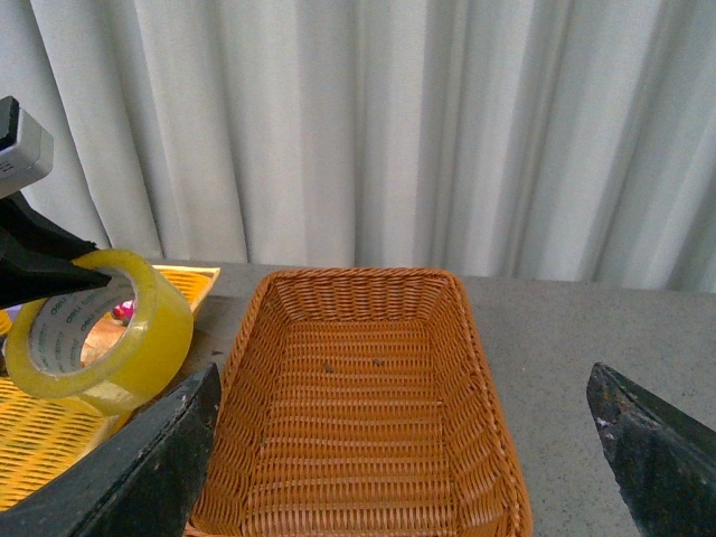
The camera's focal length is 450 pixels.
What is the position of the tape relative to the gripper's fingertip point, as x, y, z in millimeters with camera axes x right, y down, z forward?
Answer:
(-227, 17, 214)
